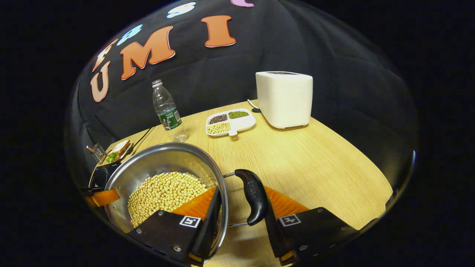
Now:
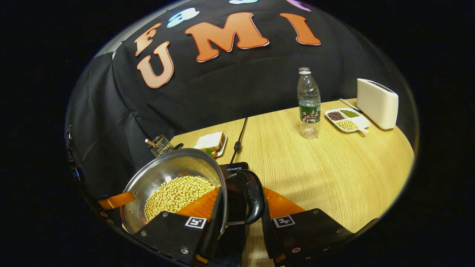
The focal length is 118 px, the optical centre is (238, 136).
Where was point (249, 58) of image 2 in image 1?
[157, 72]
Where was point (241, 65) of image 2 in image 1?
[150, 79]
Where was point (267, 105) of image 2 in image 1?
hidden
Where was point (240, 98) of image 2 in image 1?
[150, 108]
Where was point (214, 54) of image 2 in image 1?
[132, 72]
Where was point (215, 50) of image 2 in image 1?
[133, 68]
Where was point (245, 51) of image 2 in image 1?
[154, 66]
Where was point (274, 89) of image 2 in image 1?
[176, 97]
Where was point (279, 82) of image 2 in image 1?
[181, 90]
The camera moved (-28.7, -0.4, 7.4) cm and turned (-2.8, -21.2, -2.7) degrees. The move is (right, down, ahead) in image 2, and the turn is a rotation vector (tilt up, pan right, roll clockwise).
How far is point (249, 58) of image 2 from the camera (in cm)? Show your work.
Match in image 1: (157, 72)
Lens distortion: too large to triangulate
Depth by eye ≈ 45.3 cm
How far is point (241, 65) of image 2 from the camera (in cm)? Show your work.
Match in image 1: (150, 79)
Lens distortion: too large to triangulate
Depth by eye ≈ 48.1 cm
